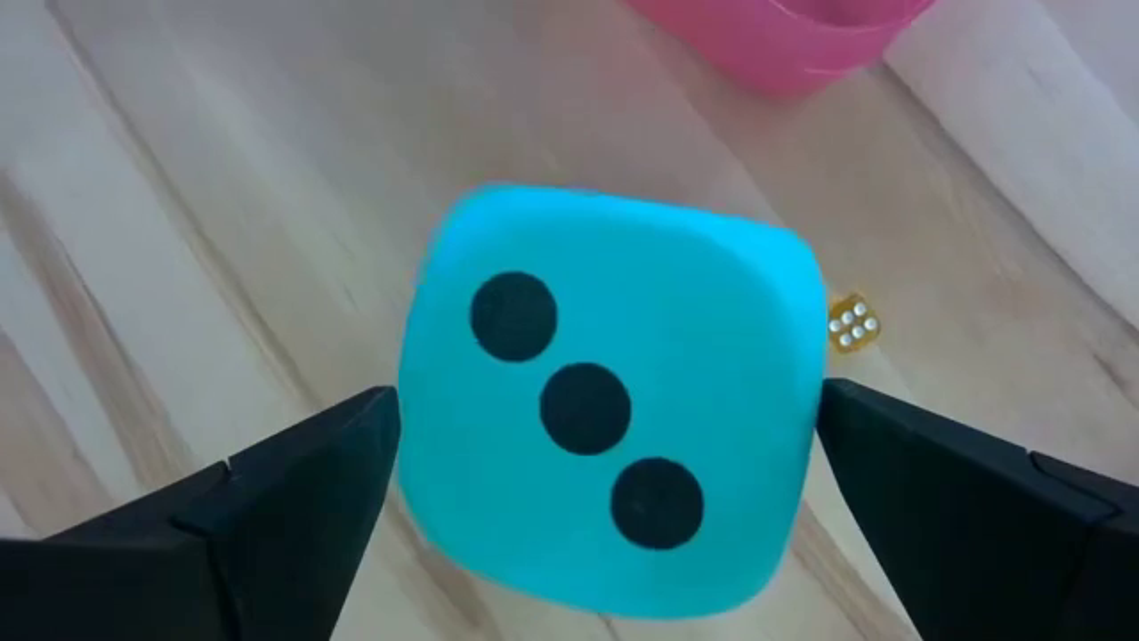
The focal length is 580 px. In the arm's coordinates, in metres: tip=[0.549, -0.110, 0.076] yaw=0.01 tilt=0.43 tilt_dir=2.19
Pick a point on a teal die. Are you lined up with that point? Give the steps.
Teal die: pixel (614, 340)
Going straight down, the gripper lands at: (621, 414)
Offset right in the picture ≈ -0.001 m
Offset up in the picture ≈ 0.014 m
Picture right, in the arm's axes = (cos(yaw), sin(yaw)) = (cos(0.01), sin(0.01)) = (1.000, 0.010)
Picture up, in the arm's axes = (-sin(yaw), cos(yaw)) = (-0.010, 1.000)
Move = offset right · picture right + offset up · picture up = -0.001 · (1.000, 0.010) + 0.014 · (-0.010, 1.000) = (-0.001, 0.014) m
Target = tip + move = (0.549, -0.110) + (-0.001, 0.014) = (0.548, -0.096) m
Length of the move = √((-0.001)² + 0.014²) = 0.014 m
Lined up (within 0.02 m)? 0.014 < 0.02, so yes
